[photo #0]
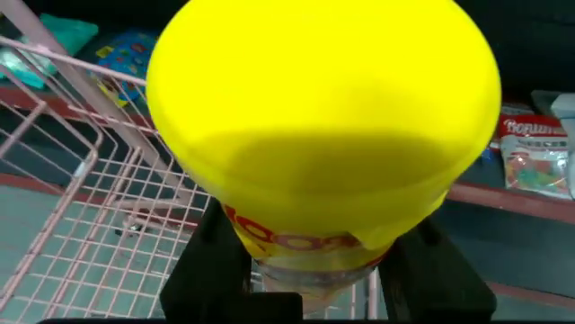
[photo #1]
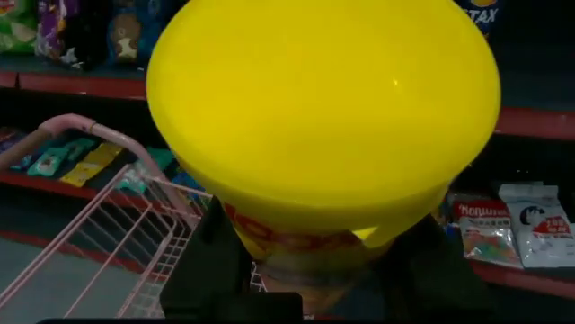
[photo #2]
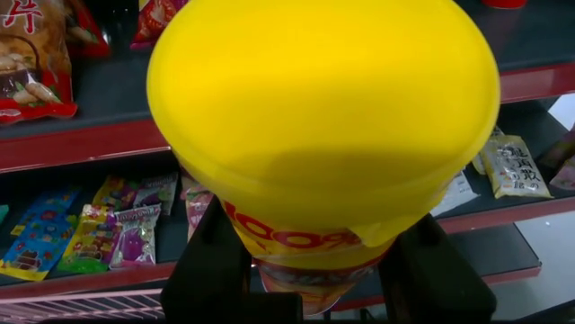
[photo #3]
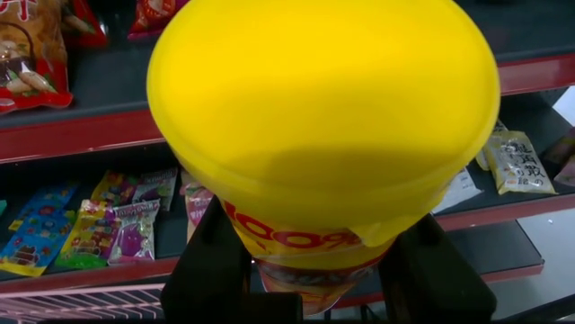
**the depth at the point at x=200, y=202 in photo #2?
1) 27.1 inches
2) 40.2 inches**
1

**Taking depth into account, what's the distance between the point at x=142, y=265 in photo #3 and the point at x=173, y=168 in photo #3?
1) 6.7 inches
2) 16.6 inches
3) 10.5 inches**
3

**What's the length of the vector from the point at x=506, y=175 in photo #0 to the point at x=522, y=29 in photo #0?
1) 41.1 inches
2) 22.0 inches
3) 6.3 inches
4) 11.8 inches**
4

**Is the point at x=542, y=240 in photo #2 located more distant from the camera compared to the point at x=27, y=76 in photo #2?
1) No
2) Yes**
2

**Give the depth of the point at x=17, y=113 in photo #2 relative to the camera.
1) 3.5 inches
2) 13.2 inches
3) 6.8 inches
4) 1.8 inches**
2

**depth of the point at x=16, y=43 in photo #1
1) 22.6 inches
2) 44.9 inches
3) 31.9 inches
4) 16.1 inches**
3

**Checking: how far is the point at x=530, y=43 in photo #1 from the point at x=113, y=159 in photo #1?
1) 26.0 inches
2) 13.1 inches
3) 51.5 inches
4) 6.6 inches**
3

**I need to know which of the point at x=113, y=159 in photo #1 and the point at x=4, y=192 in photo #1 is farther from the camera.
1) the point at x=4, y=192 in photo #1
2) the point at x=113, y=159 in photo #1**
1

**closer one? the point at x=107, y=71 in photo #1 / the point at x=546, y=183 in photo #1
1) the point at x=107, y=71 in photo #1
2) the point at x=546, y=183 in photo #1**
1

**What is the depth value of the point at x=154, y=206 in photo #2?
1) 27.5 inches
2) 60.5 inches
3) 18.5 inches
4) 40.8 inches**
1

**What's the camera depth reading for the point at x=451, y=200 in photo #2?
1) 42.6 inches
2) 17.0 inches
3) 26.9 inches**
3

